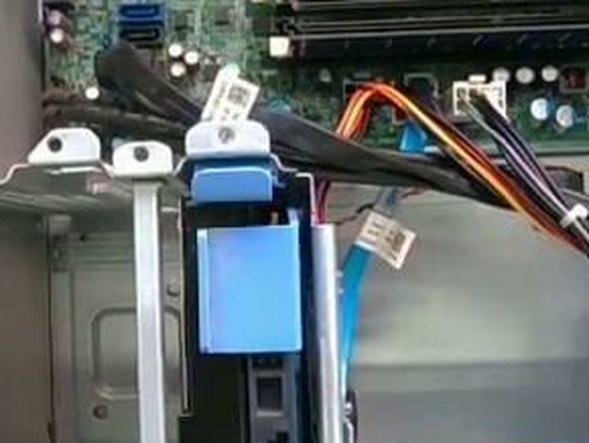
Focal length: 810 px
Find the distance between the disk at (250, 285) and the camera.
Looks like 16.6 centimetres.
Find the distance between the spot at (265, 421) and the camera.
Looks like 17.1 centimetres.
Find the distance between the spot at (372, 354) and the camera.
Looks like 32.3 centimetres.
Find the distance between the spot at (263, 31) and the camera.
Looks like 29.0 centimetres.
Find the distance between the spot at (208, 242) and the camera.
Looks like 16.6 centimetres.
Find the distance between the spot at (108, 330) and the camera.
Looks like 31.7 centimetres.
